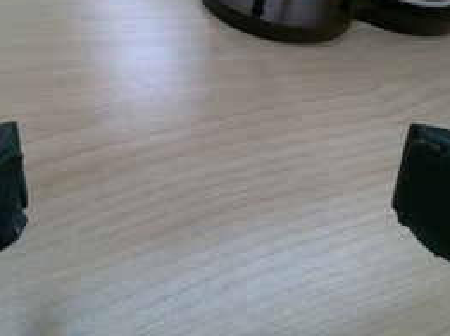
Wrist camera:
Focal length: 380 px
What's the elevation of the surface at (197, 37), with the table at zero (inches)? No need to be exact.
0
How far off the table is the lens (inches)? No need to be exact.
5
